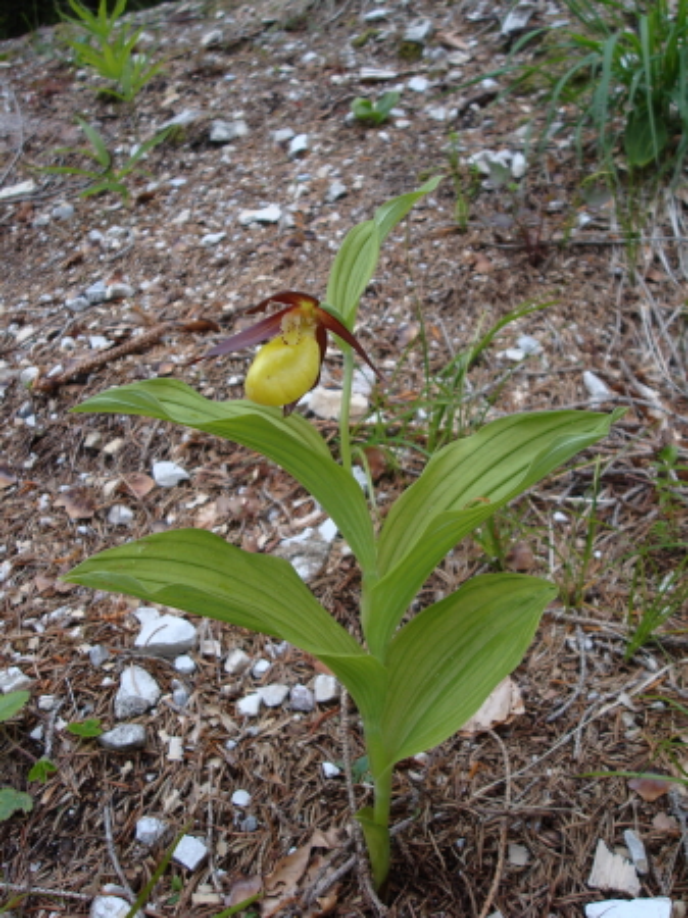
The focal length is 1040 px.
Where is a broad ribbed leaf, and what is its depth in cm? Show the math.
Position in the image: (235, 598)
Edge pixels: (109, 549), (382, 668)
Apparent size = √((382 - 109)² + (668 - 549)²) = 298 px
True size ≈ 12.3 cm
Distance = focal length · true size / apparent size = 1040 · 12.3 / 298 = 42.9 cm
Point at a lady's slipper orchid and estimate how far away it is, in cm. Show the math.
Position in the image: (288, 349)
Edge pixels: (246, 388), (329, 313)
Apparent size = √((329 - 246)² + (388 - 313)²) = 112 px
True size ≈ 4.5 cm
Distance = focal length · true size / apparent size = 1040 · 4.5 / 112 = 41.8 cm
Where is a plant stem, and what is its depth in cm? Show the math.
Position in the image: (346, 411)
Edge pixels: (346, 468), (348, 347)
Apparent size = √((348 - 346)² + (468 - 347)²) = 121 px
True size ≈ 5.0 cm
Distance = focal length · true size / apparent size = 1040 · 5.0 / 121 = 43.0 cm
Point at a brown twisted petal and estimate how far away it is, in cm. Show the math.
Position in the image: (250, 335)
Edge pixels: (203, 358), (292, 307)
Apparent size = √((292 - 203)² + (358 - 307)²) = 103 px
True size ≈ 4.3 cm
Distance = focal length · true size / apparent size = 1040 · 4.3 / 103 = 43.4 cm
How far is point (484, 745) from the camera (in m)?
0.51
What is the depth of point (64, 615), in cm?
57.9
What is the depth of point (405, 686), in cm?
44.8
